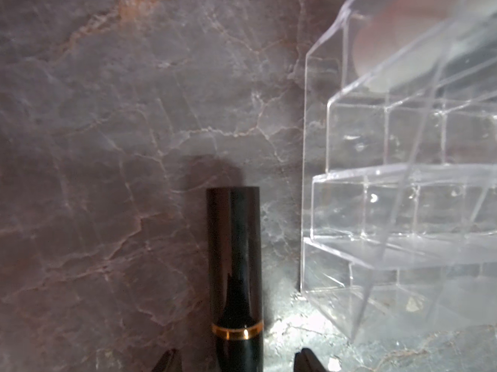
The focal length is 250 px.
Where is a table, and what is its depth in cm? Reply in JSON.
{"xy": [35, 189], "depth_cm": 9.0}
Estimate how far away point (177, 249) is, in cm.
10.1
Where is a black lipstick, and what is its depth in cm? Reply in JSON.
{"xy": [236, 275], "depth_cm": 8.8}
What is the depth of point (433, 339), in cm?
12.9
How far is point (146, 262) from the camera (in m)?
0.099
